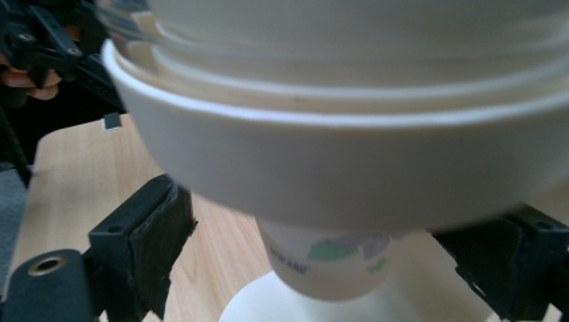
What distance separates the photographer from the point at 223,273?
0.223m

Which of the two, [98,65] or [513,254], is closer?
[513,254]

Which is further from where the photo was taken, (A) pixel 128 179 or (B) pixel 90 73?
(A) pixel 128 179

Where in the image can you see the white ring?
(336, 175)

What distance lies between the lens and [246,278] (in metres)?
0.219

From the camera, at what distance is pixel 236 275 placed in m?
0.221

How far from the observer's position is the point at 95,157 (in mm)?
348

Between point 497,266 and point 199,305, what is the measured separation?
0.190 m

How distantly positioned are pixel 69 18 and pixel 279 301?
26.7 cm

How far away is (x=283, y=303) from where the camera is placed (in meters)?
0.192

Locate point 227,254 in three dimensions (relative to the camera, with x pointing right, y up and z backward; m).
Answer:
(-0.046, -0.076, -0.236)

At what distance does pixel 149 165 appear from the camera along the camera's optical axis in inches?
13.08

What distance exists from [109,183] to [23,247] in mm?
88

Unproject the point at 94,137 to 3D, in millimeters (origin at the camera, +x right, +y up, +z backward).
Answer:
(-249, 31, -381)

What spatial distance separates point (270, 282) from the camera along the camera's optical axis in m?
0.204

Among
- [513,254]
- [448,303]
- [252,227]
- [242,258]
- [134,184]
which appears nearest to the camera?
[513,254]

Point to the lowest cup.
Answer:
(329, 258)

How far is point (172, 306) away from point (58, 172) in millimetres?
234

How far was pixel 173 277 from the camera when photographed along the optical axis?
0.725 ft
